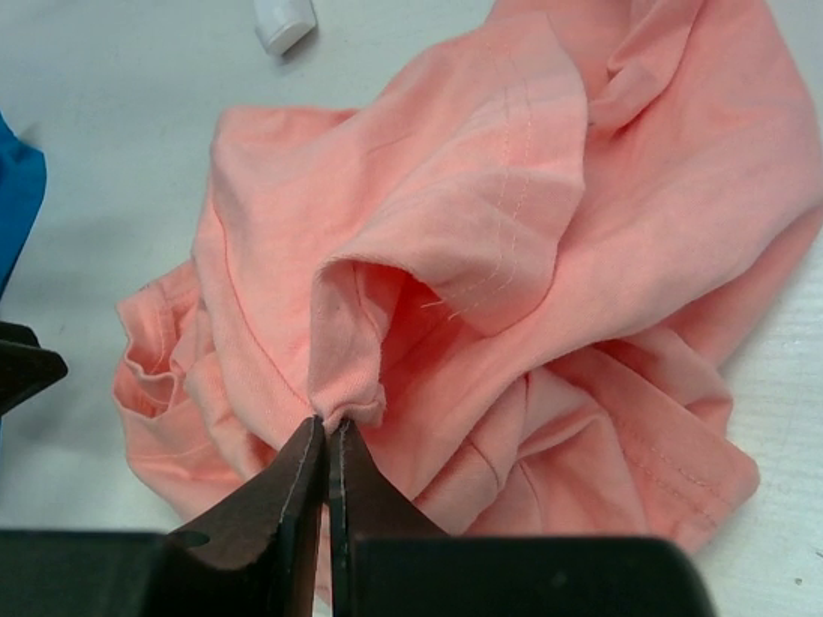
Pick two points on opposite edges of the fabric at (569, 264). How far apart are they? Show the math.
Real span ≈ 21.0 cm
Edge pixels: (195, 241), (786, 278)
Span in pixels = √((786 - 195)² + (278 - 241)²) = 592 px
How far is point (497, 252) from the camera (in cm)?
16.3
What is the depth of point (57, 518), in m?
0.339
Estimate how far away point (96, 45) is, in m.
0.499
